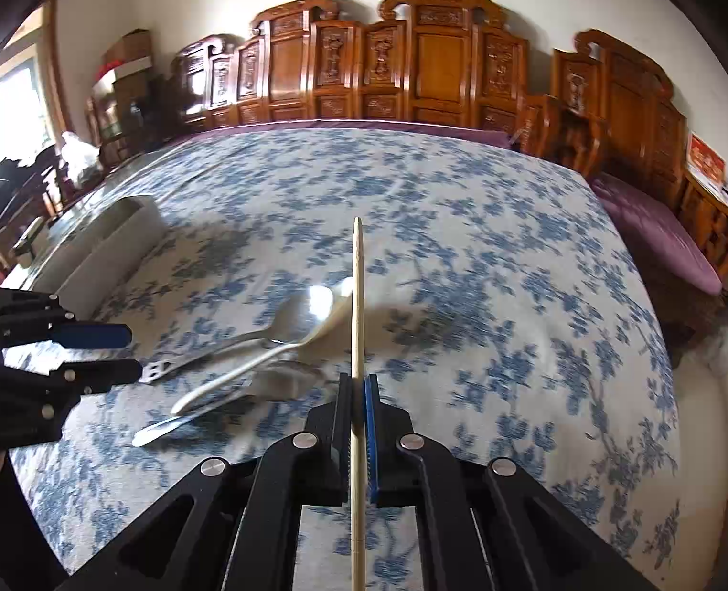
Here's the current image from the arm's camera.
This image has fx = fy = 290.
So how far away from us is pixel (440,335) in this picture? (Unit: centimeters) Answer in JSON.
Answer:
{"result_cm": 19.4}
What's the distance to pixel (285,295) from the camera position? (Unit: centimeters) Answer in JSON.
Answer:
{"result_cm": 22.5}
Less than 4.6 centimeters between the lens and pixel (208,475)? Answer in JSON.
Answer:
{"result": false}
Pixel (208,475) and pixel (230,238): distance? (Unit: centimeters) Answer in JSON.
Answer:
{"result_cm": 27.3}
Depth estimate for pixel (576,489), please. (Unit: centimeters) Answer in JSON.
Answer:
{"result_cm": 10.9}
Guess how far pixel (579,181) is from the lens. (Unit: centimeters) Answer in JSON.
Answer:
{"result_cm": 41.0}
